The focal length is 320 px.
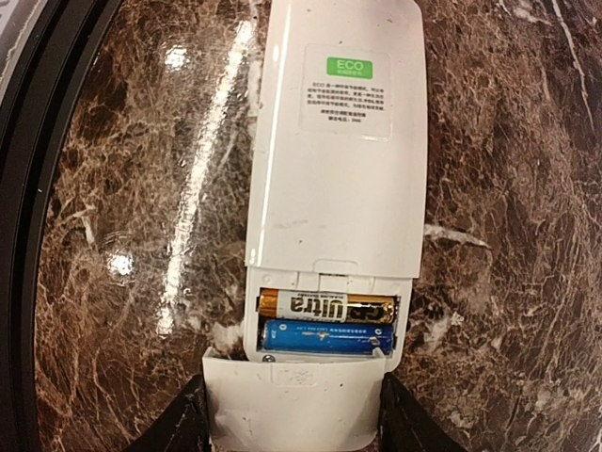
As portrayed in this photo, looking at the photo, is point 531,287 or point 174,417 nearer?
point 174,417

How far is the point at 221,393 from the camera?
3.35 inches

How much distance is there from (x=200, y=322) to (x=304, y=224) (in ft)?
0.177

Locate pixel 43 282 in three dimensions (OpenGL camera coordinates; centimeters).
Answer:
(-11.0, -2.5, -11.2)

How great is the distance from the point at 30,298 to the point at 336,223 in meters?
0.138

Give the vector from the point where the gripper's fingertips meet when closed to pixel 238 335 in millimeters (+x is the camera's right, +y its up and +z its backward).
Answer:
(-20, 13, -17)

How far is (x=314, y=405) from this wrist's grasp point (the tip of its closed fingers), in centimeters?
1.1

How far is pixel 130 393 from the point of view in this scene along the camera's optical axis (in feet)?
0.364

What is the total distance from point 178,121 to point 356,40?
2.76 inches

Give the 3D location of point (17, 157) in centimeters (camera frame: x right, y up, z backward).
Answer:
(-13.1, 3.3, -11.2)

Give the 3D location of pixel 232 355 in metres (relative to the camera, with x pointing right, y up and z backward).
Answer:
(-0.022, -0.047, -0.111)

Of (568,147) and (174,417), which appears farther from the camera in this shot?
(568,147)

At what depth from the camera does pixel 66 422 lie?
0.364ft

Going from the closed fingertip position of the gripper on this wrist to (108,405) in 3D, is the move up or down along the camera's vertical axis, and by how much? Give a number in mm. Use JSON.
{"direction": "down", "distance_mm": 26}

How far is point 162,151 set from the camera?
4.41 inches

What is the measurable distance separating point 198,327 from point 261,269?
3.8 centimetres

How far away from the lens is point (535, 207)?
11.0 cm

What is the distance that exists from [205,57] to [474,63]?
0.112m

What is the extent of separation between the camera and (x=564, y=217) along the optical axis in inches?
4.32

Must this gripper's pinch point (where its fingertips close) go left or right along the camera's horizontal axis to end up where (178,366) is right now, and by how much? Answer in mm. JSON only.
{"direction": "left", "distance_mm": 44}

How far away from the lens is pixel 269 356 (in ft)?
0.315

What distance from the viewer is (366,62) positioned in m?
0.093

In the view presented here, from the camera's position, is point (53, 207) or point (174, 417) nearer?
point (174, 417)

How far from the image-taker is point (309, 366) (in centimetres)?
8.5

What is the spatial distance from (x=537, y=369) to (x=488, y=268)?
0.062 metres
